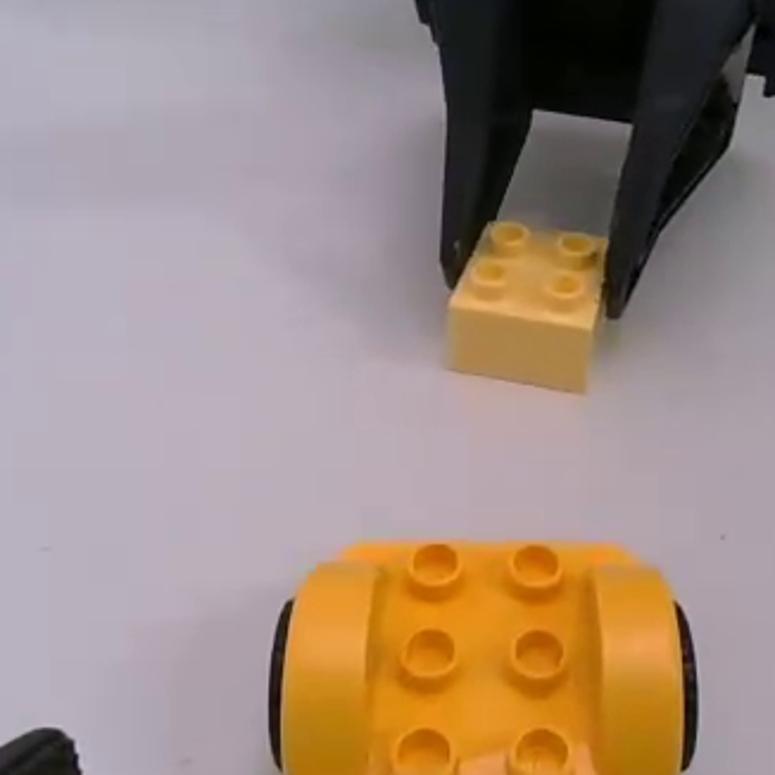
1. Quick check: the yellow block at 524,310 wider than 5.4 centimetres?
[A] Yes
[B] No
[B]
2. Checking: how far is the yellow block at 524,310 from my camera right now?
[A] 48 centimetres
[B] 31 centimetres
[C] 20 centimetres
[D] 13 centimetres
[C]
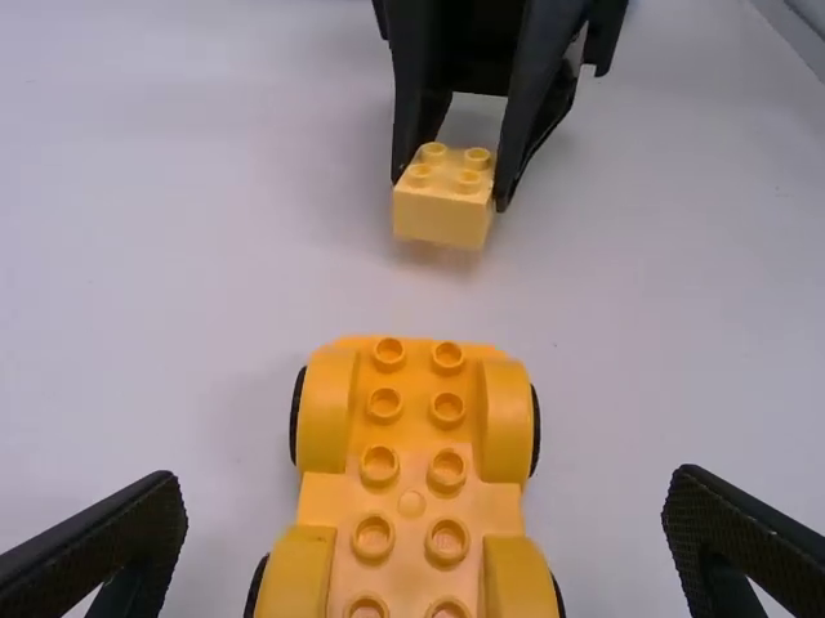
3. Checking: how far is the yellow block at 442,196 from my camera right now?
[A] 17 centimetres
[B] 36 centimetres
[A]
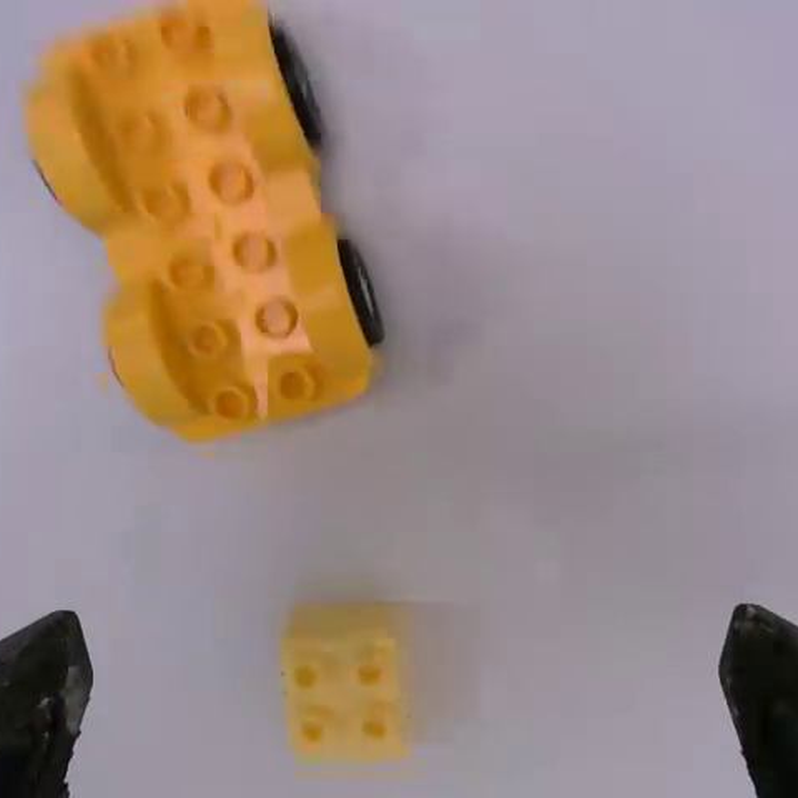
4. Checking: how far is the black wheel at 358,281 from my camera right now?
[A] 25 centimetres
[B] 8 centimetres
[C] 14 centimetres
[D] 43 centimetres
[C]
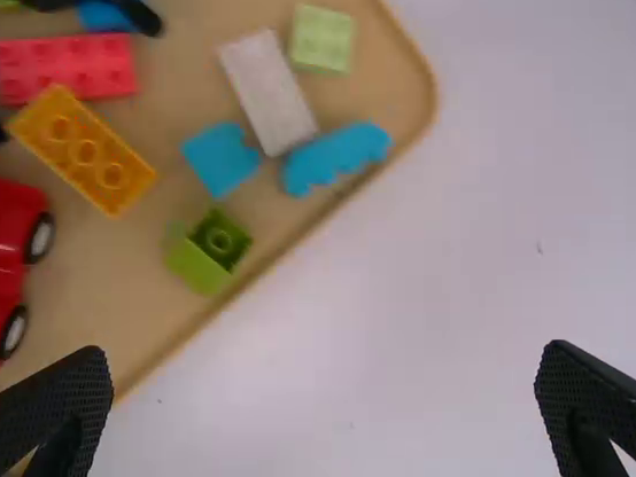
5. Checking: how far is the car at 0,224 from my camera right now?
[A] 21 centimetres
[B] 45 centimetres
[A]
